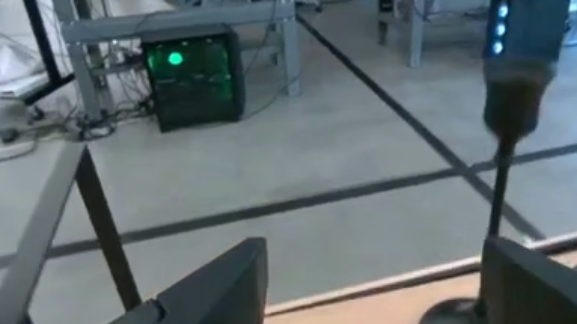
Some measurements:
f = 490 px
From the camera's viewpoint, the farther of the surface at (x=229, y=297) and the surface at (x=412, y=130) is the surface at (x=412, y=130).
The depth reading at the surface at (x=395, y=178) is 2.2 m.
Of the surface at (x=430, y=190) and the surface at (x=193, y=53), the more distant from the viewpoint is the surface at (x=193, y=53).
